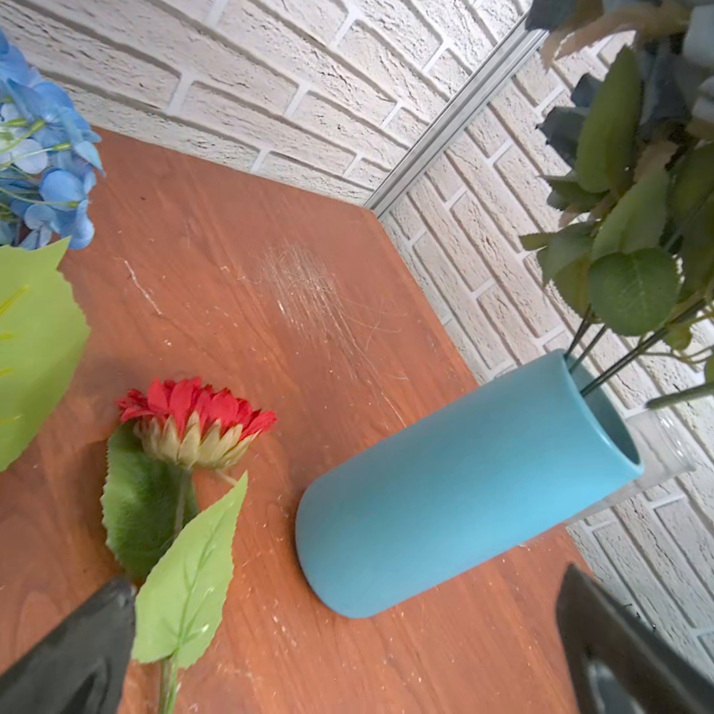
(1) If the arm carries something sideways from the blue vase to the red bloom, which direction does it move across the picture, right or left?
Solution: left
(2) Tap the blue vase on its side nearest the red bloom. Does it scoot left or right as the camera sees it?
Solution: right
